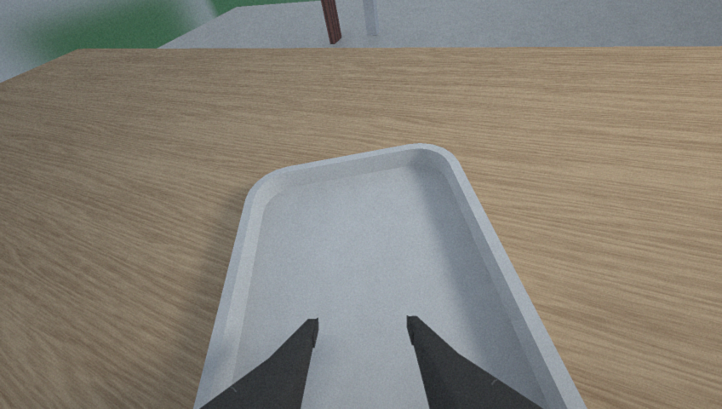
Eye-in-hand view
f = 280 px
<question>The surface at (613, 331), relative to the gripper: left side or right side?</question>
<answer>Right</answer>
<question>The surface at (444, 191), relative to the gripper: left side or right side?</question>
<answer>Right</answer>
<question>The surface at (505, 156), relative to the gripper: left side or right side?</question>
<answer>Right</answer>
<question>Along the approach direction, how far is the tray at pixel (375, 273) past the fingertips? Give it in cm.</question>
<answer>Approximately 5.9 cm</answer>
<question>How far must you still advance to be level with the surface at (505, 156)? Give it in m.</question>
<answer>Approximately 0.134 m</answer>
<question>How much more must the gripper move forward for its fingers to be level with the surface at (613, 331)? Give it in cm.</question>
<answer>Approximately 1.3 cm</answer>
